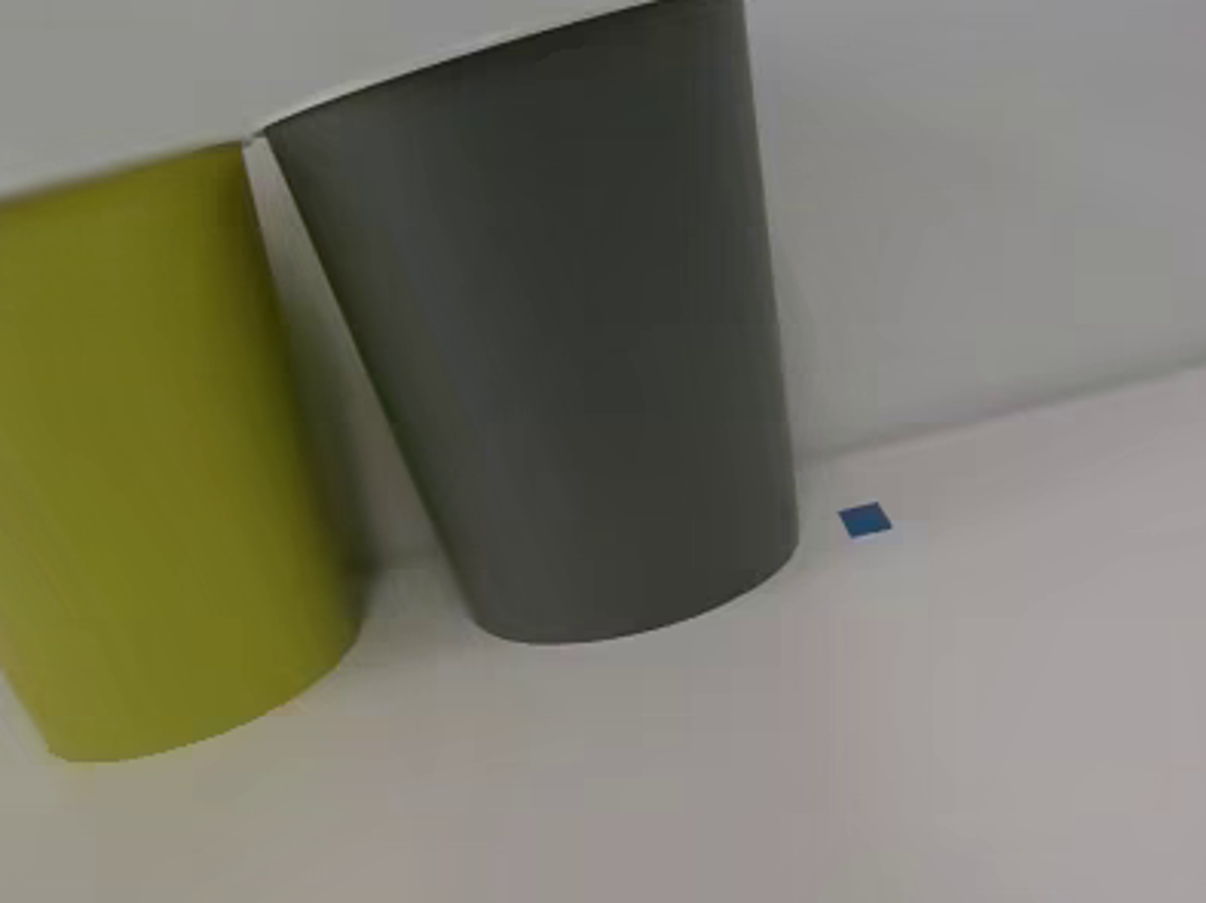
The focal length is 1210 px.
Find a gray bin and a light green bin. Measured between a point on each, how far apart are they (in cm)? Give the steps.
Gray bin: at (567, 341), depth ≈ 44.8 cm
Light green bin: at (108, 466), depth ≈ 47.0 cm
Gap across the image ≈ 18.5 cm
Depth gap = 47.0 - 44.8 = 2.2 cm
Distance = √(gap across the image² + depth gap²) = √(18.5² + 2.2²) = 18.6 cm
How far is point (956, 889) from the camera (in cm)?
30.0
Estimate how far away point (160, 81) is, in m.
0.568
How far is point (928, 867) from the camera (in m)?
0.311
